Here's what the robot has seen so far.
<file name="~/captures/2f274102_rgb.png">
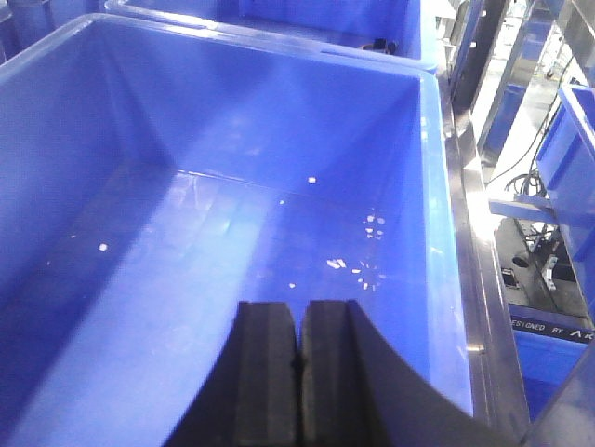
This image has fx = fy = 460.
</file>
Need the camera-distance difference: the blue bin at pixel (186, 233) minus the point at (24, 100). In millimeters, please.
105

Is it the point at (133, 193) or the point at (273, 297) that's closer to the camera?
point at (273, 297)

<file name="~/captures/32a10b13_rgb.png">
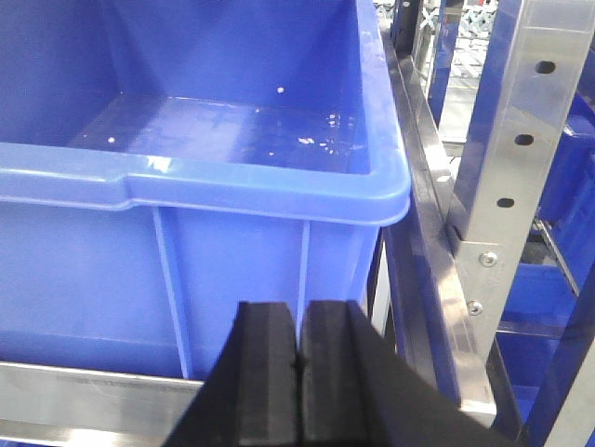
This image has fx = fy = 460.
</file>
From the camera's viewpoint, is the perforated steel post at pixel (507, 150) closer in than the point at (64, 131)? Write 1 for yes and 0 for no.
1

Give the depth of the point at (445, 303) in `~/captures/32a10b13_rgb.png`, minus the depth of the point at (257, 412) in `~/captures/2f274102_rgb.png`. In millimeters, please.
258

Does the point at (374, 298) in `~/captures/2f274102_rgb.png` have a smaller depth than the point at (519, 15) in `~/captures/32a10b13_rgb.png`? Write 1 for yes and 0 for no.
0

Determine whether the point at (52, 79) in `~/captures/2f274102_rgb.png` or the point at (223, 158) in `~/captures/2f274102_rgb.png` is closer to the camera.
point at (52, 79) in `~/captures/2f274102_rgb.png`

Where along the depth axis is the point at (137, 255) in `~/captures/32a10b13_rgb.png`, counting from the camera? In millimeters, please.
228

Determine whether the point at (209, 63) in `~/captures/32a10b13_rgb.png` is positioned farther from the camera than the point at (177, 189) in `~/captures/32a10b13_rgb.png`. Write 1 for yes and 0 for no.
1

